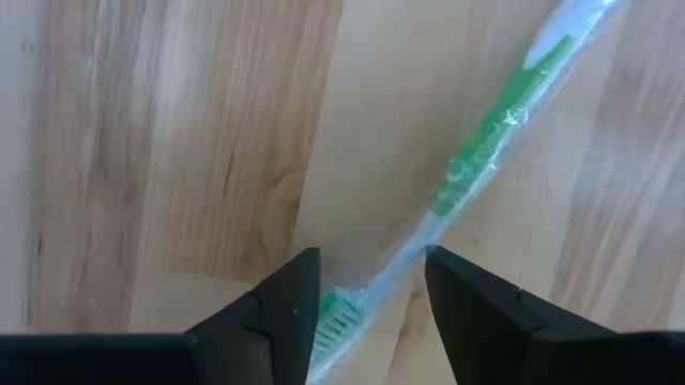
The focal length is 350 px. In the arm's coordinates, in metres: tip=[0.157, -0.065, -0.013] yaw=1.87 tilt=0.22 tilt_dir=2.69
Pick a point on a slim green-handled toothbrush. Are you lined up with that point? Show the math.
Slim green-handled toothbrush: pixel (348, 308)
Spot straight below the gripper: (374, 252)
Gap right in the image ~ -0.008 m
Gap up in the image ~ -0.019 m
Image right, in the arm's axes = (cos(yaw), sin(yaw)) = (cos(1.87), sin(1.87)) = (-0.295, 0.956)
Image up, in the arm's axes = (-sin(yaw), cos(yaw)) = (-0.956, -0.295)
Move = gap right * image right + gap up * image up = -0.008 * (-0.295, 0.956) + (-0.019) * (-0.956, -0.295) = (0.021, -0.002) m
New position = tip + move = (0.157, -0.065) + (0.021, -0.002) = (0.178, -0.067) m
Length of the move = sqrt(0.021**2 + (-0.002)**2) = 0.021 m
Lined up (within 0.02 m)? 0.021 >= 0.02, so no
